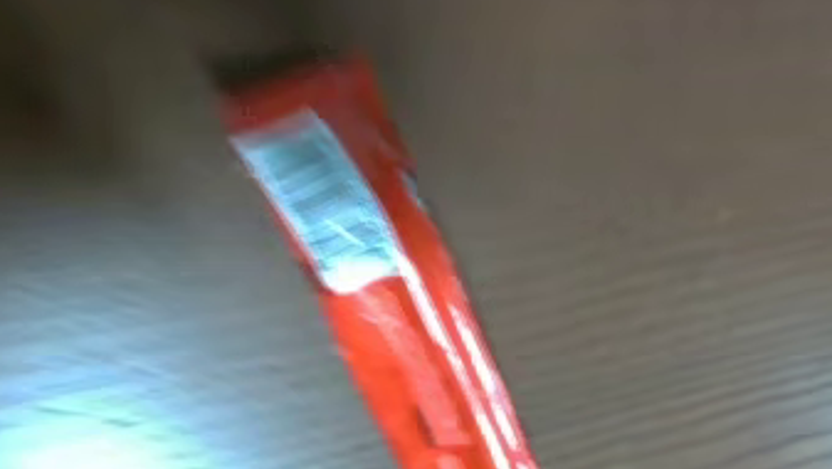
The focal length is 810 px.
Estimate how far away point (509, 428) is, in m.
0.183
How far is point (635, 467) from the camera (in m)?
0.212
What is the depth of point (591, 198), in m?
0.182
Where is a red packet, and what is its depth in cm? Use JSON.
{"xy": [314, 139], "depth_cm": 14.0}
